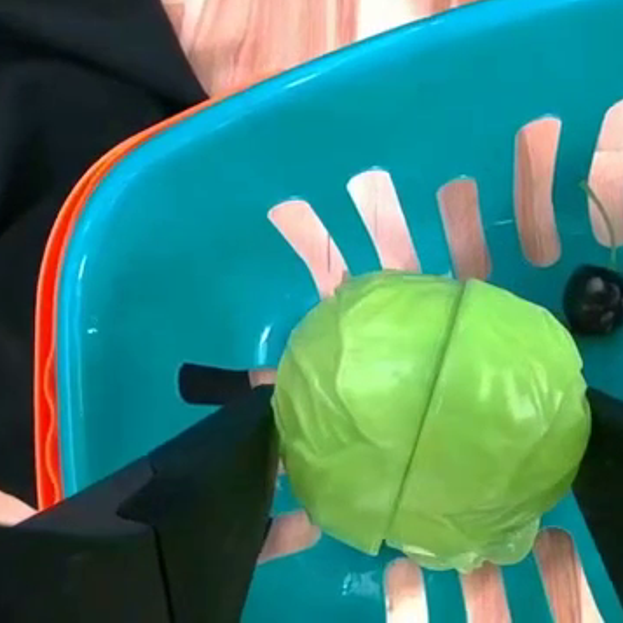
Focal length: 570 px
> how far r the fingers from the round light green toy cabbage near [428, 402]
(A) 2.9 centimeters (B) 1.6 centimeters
A
